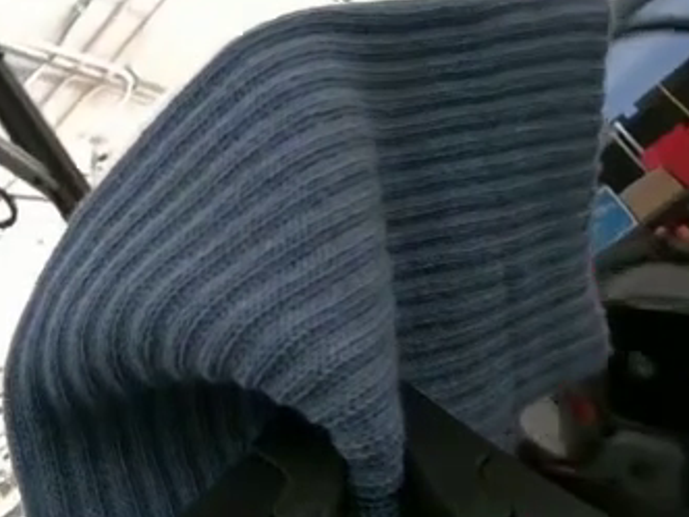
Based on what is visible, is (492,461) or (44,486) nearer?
(492,461)

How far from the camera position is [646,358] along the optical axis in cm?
21.8

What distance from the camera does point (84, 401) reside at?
3.60 inches

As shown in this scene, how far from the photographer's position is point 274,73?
0.311 feet

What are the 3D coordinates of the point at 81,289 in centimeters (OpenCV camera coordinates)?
(-3.7, 0.4, 9.1)

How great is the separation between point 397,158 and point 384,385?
1.57 inches

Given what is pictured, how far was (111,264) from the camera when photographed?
9.1 centimetres

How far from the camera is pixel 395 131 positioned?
0.353 ft

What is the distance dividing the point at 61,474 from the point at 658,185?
2311 millimetres

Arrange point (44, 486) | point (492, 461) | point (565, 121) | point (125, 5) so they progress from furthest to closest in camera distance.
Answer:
point (125, 5) → point (565, 121) → point (44, 486) → point (492, 461)

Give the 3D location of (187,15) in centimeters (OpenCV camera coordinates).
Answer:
(-72.7, -111.8, 305.1)

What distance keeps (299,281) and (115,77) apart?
322.6 cm

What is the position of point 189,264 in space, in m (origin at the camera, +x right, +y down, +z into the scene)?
(-0.021, 0.001, 0.089)

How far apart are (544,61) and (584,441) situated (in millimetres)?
152

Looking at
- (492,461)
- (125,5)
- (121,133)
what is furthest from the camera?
(121,133)

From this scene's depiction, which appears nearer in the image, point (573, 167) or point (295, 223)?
point (295, 223)

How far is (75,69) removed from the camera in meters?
2.817

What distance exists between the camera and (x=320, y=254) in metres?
0.089

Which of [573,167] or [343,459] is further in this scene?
[573,167]

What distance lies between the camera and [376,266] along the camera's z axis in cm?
9.2

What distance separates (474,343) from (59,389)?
2.71 inches

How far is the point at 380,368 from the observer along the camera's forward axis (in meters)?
0.086

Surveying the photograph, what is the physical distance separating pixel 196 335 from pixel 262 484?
0.088 ft
